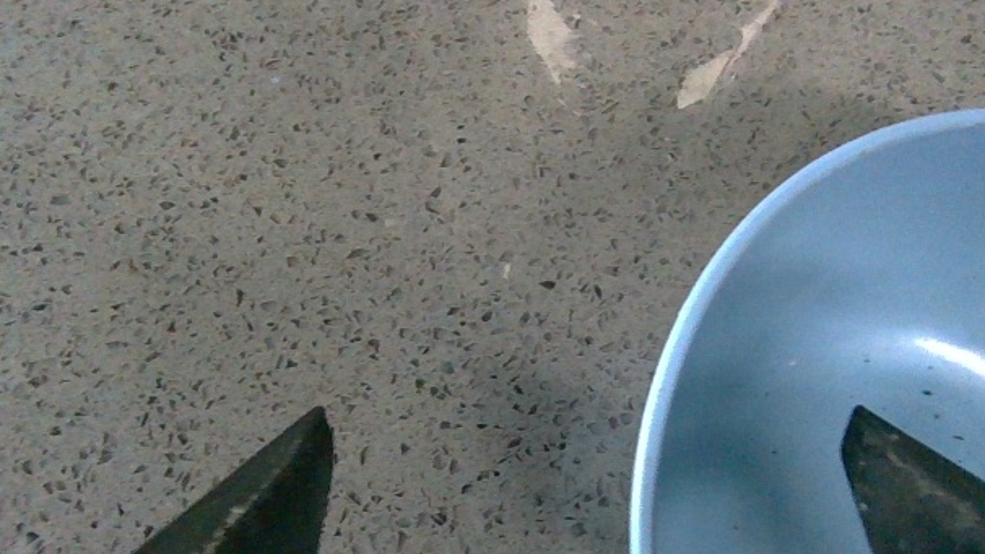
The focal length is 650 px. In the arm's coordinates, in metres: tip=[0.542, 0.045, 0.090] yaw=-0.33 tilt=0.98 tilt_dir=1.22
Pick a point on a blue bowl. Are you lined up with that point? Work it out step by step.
Blue bowl: pixel (875, 285)
Spot straight below the gripper: (552, 475)
Error right in the picture ≈ 0.068 m
Error up in the picture ≈ 0.037 m
Picture right, in the arm's axes = (cos(yaw), sin(yaw)) = (cos(-0.33), sin(-0.33)) = (0.946, -0.324)
Picture up, in the arm's axes = (-sin(yaw), cos(yaw)) = (0.324, 0.946)
Move = error right × picture right + error up × picture up = 0.068 × (0.946, -0.324) + 0.037 × (0.324, 0.946) = (0.076, 0.013) m
Goal = tip + move = (0.542, 0.045) + (0.076, 0.013) = (0.618, 0.058) m
Distance to move = √(0.076² + 0.013²) = 0.077 m
Lined up (within 0.02 m)? 0.077 ≥ 0.02, so no
